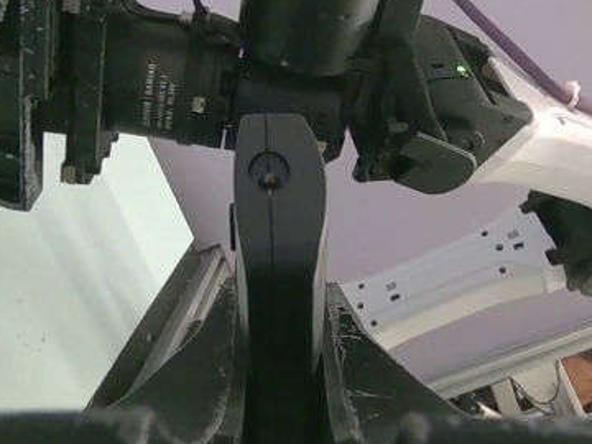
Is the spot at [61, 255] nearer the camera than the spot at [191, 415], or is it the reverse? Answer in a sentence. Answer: I'd say the spot at [191, 415].
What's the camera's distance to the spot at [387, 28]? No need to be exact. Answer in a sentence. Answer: That's 0.27 meters.
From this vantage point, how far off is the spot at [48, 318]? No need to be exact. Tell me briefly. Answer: Somewhere near 0.43 meters.
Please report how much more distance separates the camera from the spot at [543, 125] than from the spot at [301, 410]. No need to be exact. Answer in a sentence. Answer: Depth difference is 0.25 meters.
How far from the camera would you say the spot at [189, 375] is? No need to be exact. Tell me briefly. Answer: About 0.09 meters from the camera.
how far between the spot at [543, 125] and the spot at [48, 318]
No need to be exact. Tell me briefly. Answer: ~0.33 meters
